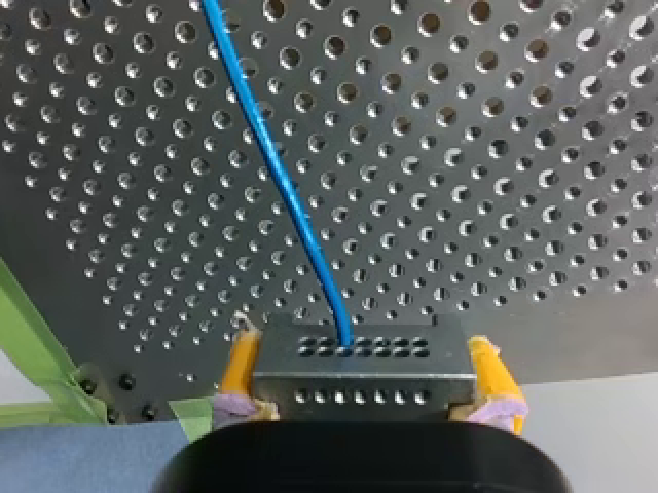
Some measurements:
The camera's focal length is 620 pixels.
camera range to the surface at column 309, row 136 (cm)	28.8
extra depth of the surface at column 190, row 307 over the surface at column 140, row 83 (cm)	7.7
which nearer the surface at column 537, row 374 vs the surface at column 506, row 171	surface at column 506, row 171
